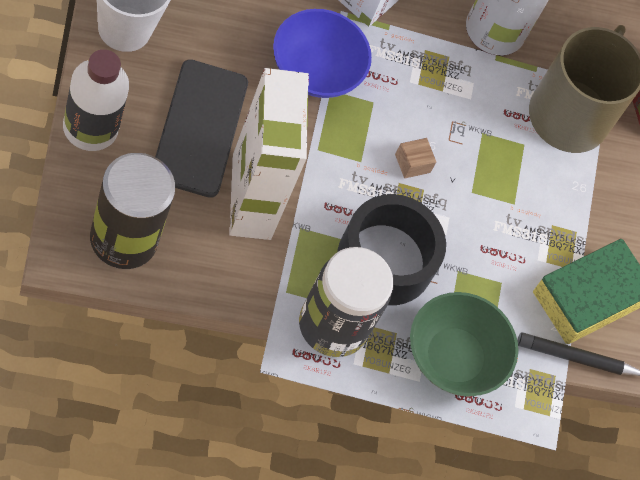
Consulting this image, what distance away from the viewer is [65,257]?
1.869 meters

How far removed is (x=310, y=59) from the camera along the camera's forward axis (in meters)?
2.016

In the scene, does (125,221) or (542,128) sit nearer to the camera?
(125,221)

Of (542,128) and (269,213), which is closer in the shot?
(269,213)

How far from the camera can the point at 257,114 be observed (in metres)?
1.814

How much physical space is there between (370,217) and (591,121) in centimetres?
25.0

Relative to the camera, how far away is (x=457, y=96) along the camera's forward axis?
203.9cm

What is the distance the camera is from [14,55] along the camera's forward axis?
2872 mm

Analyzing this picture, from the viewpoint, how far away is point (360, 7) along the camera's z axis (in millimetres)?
2038

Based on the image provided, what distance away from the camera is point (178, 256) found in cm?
189.4

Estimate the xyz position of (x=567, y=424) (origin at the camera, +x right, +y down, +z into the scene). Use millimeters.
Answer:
(353, 263, 2804)

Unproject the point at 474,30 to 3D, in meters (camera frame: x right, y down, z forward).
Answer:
(0.162, -0.219, 2.053)

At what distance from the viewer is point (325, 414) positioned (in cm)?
273.2

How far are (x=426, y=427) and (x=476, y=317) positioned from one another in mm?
861

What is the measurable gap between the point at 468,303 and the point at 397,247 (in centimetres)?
9.5

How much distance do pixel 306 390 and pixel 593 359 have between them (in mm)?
871

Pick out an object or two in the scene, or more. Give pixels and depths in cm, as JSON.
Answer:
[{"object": "bowl", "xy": [464, 344], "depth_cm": 191.3}, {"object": "marker", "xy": [576, 355], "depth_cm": 192.3}]

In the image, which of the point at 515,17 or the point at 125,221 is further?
the point at 515,17
